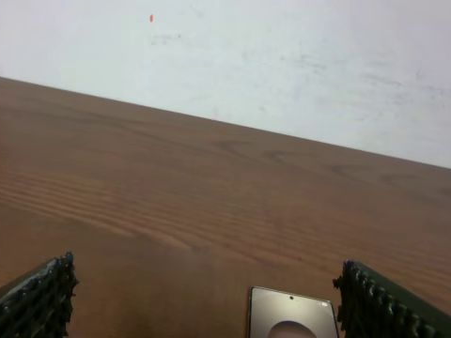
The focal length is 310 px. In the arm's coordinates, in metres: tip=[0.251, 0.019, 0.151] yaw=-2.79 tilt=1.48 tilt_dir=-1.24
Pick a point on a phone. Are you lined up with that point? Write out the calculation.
Phone: pixel (287, 314)
Where the gripper would land if lowered vertically: below the image
Gap right in the image ≈ 0.091 m
Gap up in the image ≈ 0.095 m
Image right, in the arm's axes = (cos(yaw), sin(yaw)) = (cos(-2.79), sin(-2.79)) = (-0.939, -0.344)
Image up, in the arm's axes = (-sin(yaw), cos(yaw)) = (0.344, -0.939)
Move = gap right × image right + gap up × image up = 0.091 × (-0.939, -0.344) + 0.095 × (0.344, -0.939) = (-0.053, -0.121) m
Goal = tip + move = (0.251, 0.019) + (-0.053, -0.121) = (0.198, -0.102) m
Length of the move = √((-0.053)² + (-0.121)²) = 0.132 m
Lined up (within 0.02 m)? 0.132 ≥ 0.02, so no
